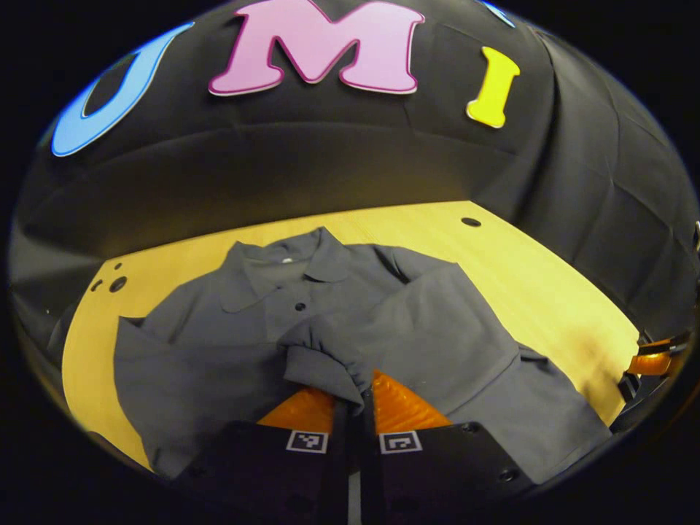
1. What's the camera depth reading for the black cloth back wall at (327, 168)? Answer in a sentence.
The range from the camera to the black cloth back wall at (327, 168) is 41.2cm.
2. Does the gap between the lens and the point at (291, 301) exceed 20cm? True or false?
true
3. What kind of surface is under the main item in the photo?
A light wooden tabletop
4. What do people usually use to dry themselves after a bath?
A towel
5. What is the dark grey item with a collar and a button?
It is a shirt.
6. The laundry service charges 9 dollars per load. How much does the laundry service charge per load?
It charges 9 dollars per load.
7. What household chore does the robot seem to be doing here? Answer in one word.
Folding
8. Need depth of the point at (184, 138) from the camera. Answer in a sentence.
The estimated depth of the point at (184, 138) from the camera is 26.0cm.
